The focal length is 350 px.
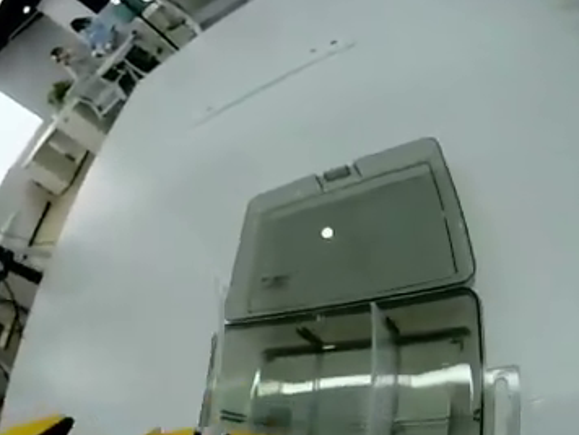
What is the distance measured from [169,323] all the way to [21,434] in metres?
0.20

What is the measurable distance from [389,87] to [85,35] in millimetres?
4332

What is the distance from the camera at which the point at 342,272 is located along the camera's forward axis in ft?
0.69

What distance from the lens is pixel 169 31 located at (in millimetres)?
3732

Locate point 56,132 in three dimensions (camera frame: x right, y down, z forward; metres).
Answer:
(-2.944, -1.261, 3.684)

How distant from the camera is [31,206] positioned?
3884 mm

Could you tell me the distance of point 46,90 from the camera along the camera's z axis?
435.3 centimetres

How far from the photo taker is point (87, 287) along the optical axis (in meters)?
0.46

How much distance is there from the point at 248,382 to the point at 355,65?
0.36m

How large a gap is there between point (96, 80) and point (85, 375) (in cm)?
340.3

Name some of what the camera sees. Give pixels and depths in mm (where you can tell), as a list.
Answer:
- clear divider (218, 375)
- open box (467, 369): 162 mm

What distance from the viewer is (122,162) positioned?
673mm

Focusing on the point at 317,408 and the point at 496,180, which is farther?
the point at 496,180

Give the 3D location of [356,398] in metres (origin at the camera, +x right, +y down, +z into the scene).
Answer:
(0.045, 0.105, 0.185)

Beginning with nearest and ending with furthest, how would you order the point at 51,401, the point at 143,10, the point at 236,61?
the point at 51,401, the point at 236,61, the point at 143,10

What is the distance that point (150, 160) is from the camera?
1.888 feet

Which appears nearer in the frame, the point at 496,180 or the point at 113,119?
the point at 496,180

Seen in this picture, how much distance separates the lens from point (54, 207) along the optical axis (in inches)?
158.26
